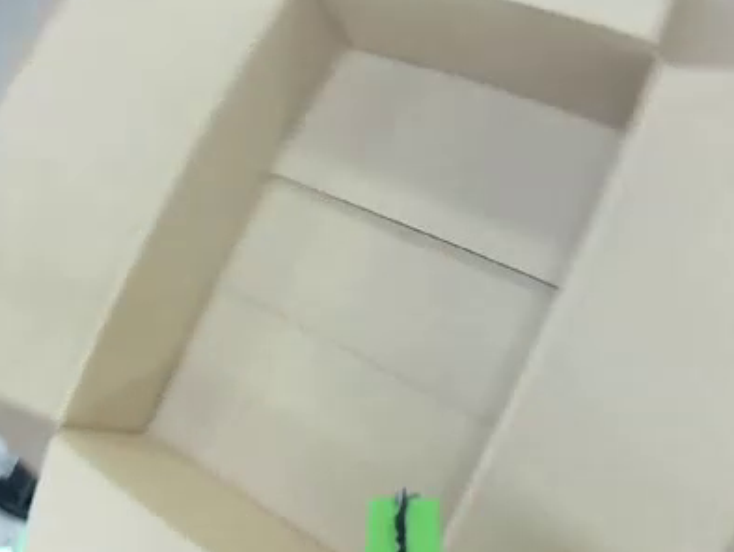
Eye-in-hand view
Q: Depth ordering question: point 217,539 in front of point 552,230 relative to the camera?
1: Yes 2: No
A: 1
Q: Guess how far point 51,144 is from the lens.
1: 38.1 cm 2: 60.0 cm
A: 1
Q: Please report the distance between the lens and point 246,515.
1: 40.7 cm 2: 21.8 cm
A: 1
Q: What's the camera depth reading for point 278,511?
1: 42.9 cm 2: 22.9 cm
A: 1
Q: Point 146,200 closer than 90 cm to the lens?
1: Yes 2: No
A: 1
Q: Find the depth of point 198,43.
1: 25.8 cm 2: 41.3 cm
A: 2
